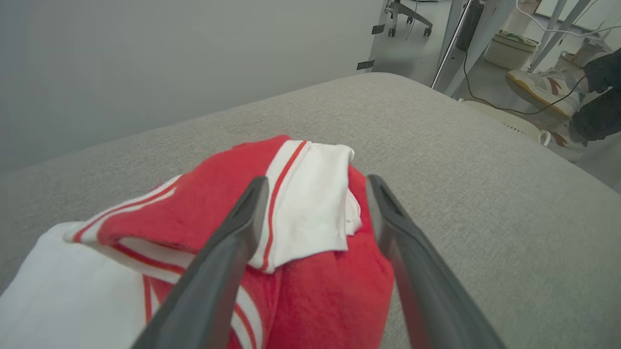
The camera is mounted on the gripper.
In this image, the depth of the spot at pixel x=38, y=295 is roughly 13.0cm.
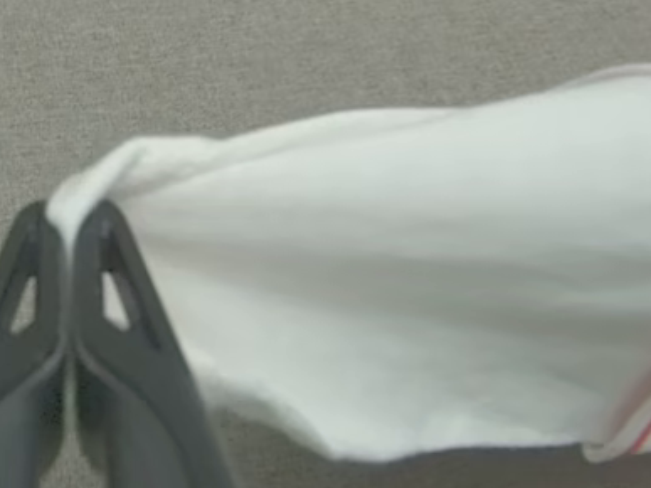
In this image, the depth of the spot at pixel x=418, y=32 is roughly 37.9cm.
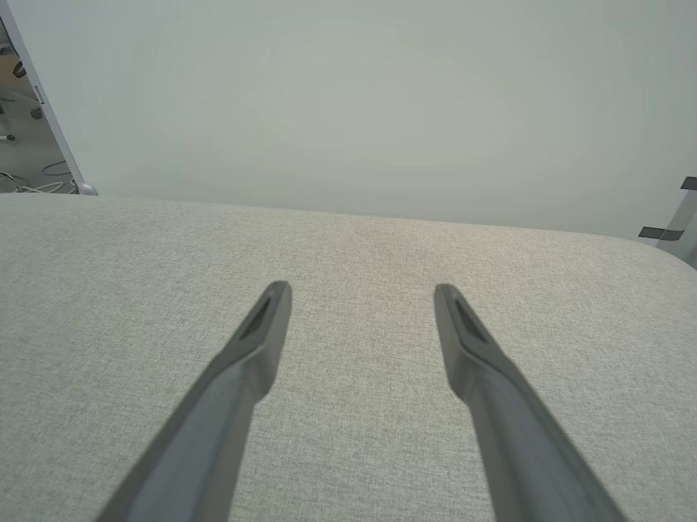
In this image, the depth of the spot at pixel x=290, y=437 is roughly 21.8cm.
